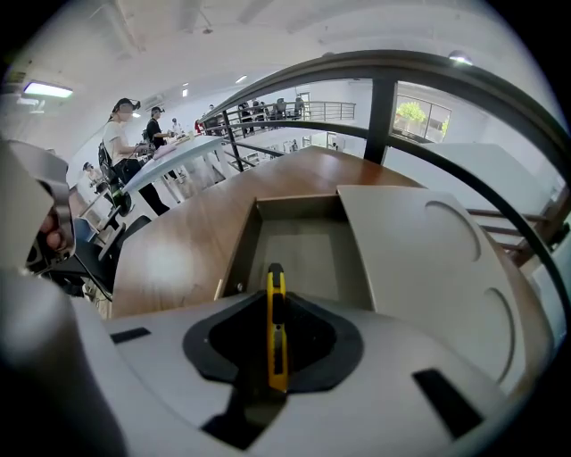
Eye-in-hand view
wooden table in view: yep
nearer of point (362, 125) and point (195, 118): point (195, 118)
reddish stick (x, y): not in view
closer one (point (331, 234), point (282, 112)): point (331, 234)
